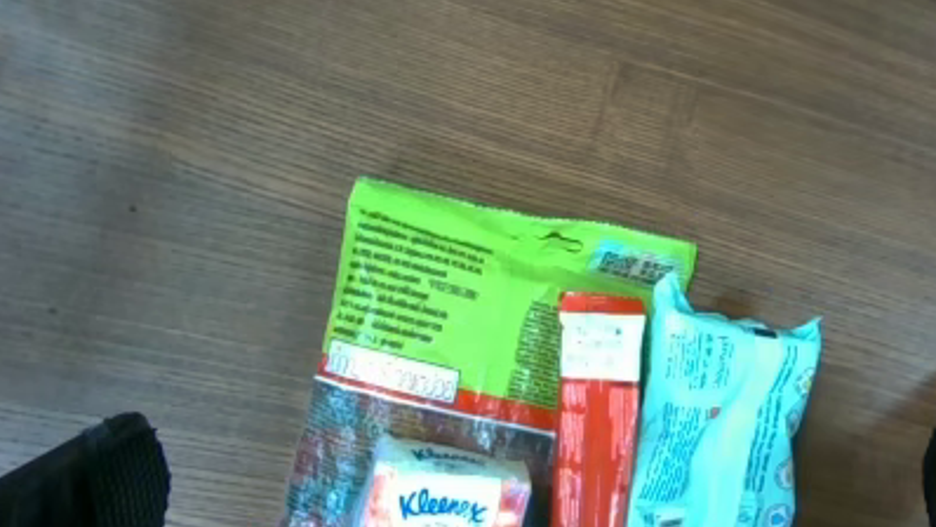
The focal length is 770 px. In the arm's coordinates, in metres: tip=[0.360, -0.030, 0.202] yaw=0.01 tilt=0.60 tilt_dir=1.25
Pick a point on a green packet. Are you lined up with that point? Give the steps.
Green packet: pixel (457, 267)
Going straight down, the gripper lands at: (434, 332)
Offset right in the picture ≈ 0.008 m
Offset up in the picture ≈ 0.024 m
Picture right, in the arm's axes = (cos(yaw), sin(yaw)) = (cos(0.01), sin(0.01)) = (1.000, 0.010)
Picture up, in the arm's axes = (-sin(yaw), cos(yaw)) = (-0.010, 1.000)
Move = offset right × picture right + offset up × picture up = 0.008 × (1.000, 0.010) + 0.024 × (-0.010, 1.000) = (0.008, 0.024) m
Goal = tip + move = (0.360, -0.030) + (0.008, 0.024) = (0.368, -0.006) m
Distance to move = √(0.008² + 0.024²) = 0.025 m
Lined up (within 0.02 m)? 0.025 ≥ 0.02, so no
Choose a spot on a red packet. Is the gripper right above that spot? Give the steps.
Red packet: pixel (603, 321)
Going straight down, the gripper lands at: (434, 332)
Offset right in the picture ≈ 0.063 m
Offset up in the picture ≈ 0.004 m
Picture right, in the arm's axes = (cos(yaw), sin(yaw)) = (cos(0.01), sin(0.01)) = (1.000, 0.010)
Picture up, in the arm's axes = (-sin(yaw), cos(yaw)) = (-0.010, 1.000)
Move = offset right × picture right + offset up × picture up = 0.063 × (1.000, 0.010) + 0.004 × (-0.010, 1.000) = (0.063, 0.005) m
Goal = tip + move = (0.360, -0.030) + (0.063, 0.005) = (0.423, -0.025) m
Distance to move = √(0.063² + 0.005²) = 0.063 m
Lined up (within 0.02 m)? 0.063 ≥ 0.02, so no
